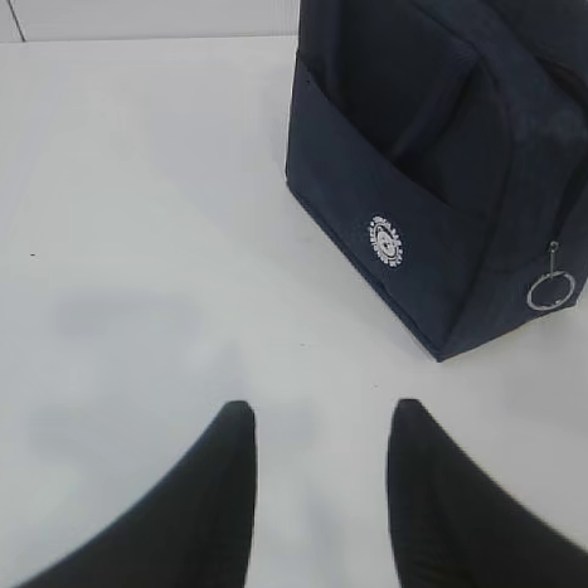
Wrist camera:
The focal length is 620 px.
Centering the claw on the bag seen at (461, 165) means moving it 7.2 centimetres to the right and 1.6 centimetres up.
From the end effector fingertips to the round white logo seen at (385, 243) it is 27.8 centimetres.
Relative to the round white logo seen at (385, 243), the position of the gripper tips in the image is lower.
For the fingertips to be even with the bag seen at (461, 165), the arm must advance 21.2 centimetres.
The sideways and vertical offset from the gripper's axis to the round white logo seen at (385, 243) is 4.4 centimetres to the right and 4.4 centimetres down.
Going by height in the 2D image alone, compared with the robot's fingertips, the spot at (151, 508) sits lower.
